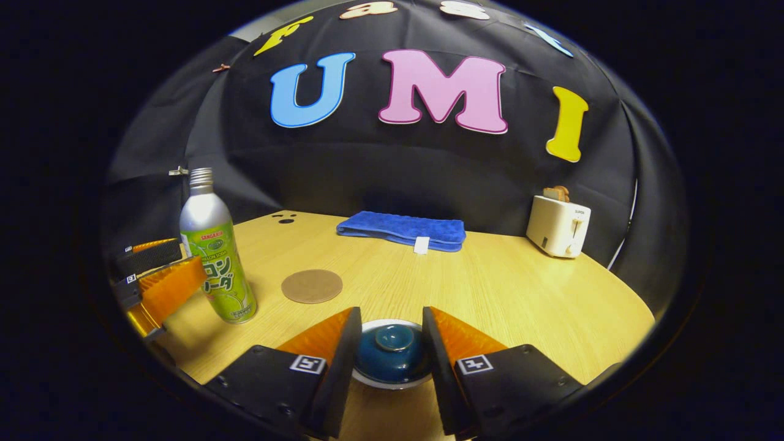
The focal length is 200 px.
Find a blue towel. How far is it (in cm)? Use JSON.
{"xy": [399, 228], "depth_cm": 58.2}
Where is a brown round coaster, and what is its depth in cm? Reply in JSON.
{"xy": [314, 285], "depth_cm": 28.1}
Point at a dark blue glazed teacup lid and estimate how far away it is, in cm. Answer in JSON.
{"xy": [393, 362], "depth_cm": 9.3}
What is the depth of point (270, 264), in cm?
33.4
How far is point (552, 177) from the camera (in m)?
0.484
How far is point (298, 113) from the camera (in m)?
0.499
